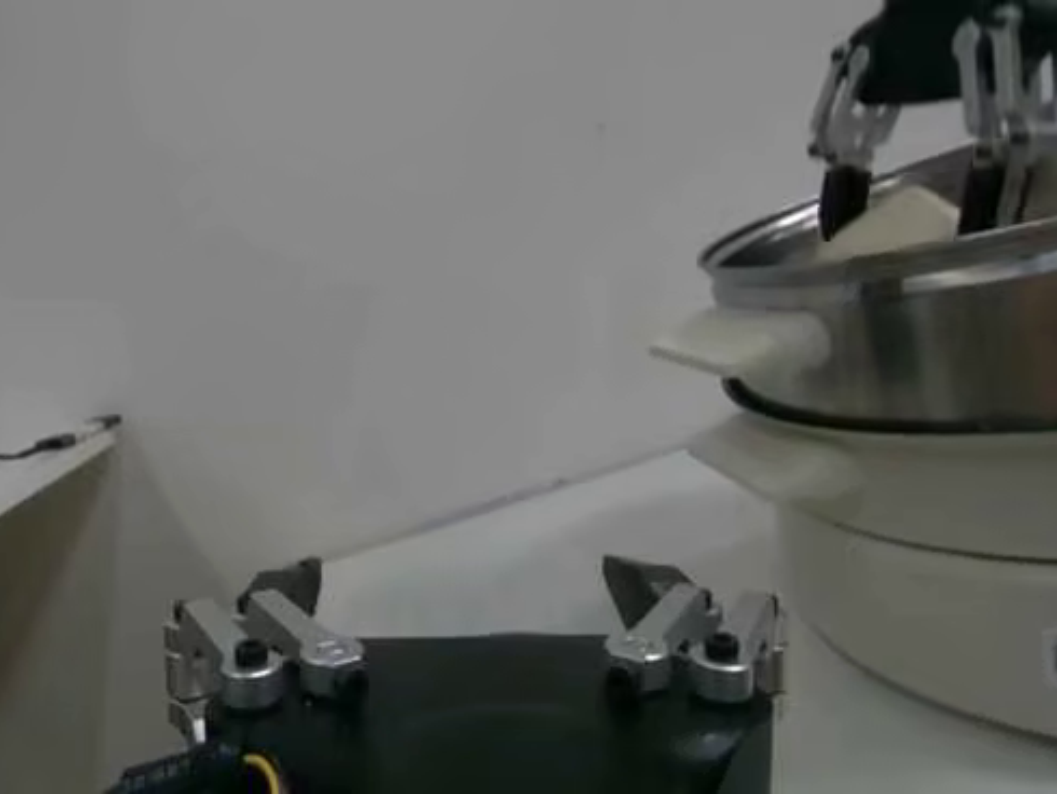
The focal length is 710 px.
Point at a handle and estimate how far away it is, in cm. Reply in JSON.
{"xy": [738, 344], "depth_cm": 29.5}
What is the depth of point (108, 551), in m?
0.757
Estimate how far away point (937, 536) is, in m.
0.280
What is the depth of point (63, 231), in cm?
67.6
